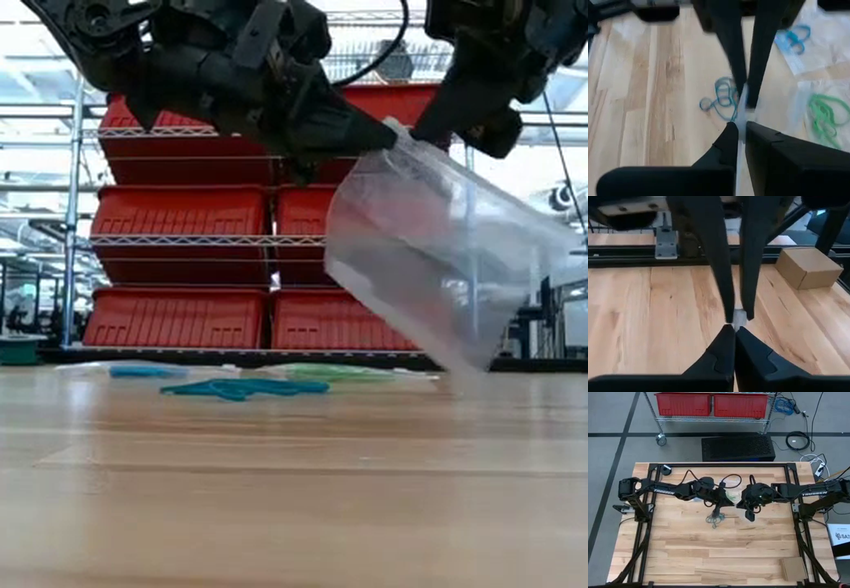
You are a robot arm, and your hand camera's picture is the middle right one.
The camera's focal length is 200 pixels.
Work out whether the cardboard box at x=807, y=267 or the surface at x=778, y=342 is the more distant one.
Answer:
cardboard box at x=807, y=267
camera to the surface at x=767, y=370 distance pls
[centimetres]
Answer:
6.0
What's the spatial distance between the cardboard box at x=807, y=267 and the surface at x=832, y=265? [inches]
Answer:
2.7
